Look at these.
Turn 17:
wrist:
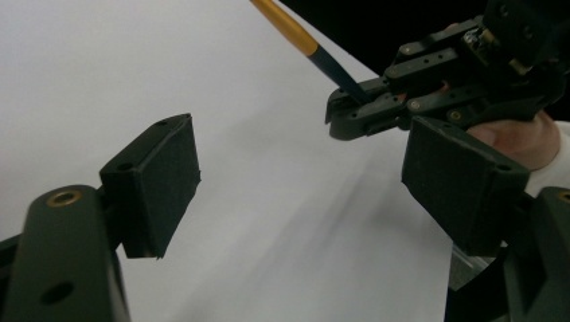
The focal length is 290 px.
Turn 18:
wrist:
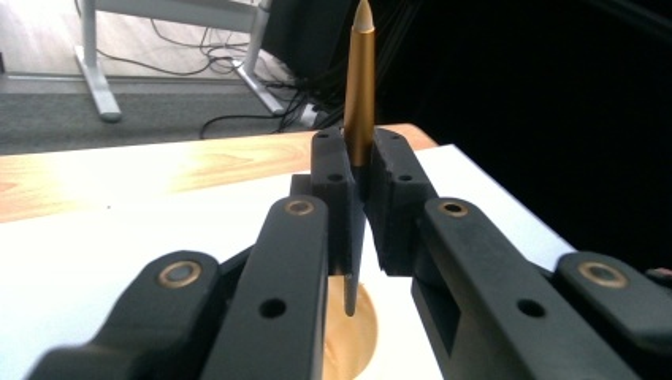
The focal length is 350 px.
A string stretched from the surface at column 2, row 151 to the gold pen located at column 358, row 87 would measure 142.6 centimetres.
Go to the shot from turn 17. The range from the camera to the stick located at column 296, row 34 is 11.5 centimetres.
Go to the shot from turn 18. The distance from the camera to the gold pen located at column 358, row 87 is 9.9 centimetres.
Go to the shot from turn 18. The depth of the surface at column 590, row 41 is 113.9 centimetres.
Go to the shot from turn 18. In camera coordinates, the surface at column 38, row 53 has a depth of 145.9 centimetres.
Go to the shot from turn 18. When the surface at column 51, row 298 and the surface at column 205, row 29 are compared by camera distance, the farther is the surface at column 205, row 29.
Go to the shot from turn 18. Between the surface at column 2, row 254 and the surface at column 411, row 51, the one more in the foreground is the surface at column 2, row 254.
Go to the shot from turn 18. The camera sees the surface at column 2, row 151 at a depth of 106.4 centimetres.
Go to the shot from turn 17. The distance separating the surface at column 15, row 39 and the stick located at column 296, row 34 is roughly 25.6 centimetres.
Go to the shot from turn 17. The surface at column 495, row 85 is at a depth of 16.8 centimetres.
